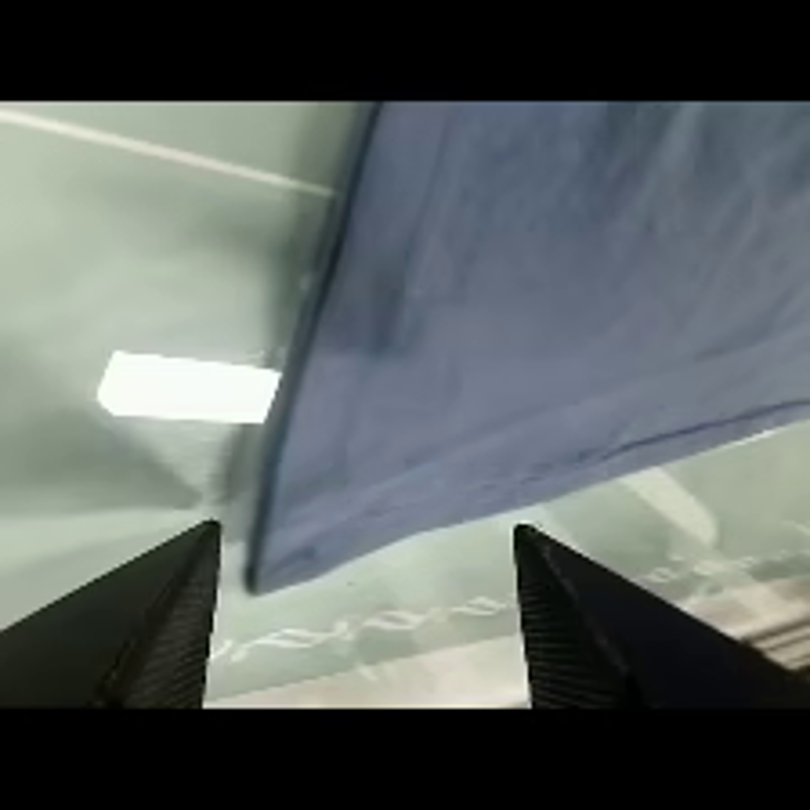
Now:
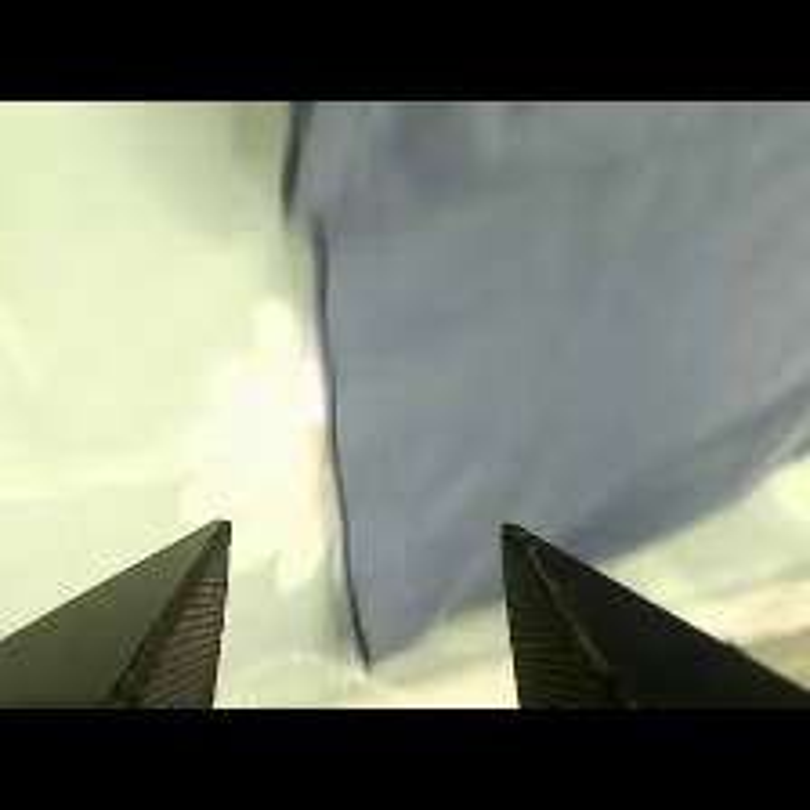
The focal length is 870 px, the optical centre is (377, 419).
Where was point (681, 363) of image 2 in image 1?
out of view
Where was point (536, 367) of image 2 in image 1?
[731, 207]
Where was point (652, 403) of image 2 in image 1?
[789, 308]
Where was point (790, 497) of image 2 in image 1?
out of view
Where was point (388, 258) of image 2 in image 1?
out of view
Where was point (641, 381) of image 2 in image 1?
[795, 273]
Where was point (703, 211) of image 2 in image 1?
out of view
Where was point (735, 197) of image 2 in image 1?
out of view
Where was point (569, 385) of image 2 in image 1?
[744, 249]
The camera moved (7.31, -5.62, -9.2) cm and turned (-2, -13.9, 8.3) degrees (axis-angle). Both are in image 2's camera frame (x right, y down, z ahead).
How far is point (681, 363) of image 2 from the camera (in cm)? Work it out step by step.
Same point in image 1: out of view, so can't triangulate
Depth ~ 30.3 cm
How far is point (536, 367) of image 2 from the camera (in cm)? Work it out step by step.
Same point in image 1: (731, 207)
Lens distortion: small
Without the rotation = (731, 207) rotated by (2, 13.9, -8.3) degrees = (970, 69)
Parallax in x = 970 - 536 = 434 px
Pixels from centre = 970 - 377 = 593 px
Depth = (focal length * move right - pixels from centre * move ahead) / parallax = (870 * 7.31 - 593 * (-9.2)) / 434 = (6359.7 - (-5455.6)) / 434 = 11815.3 / 434 = 27.2 cm
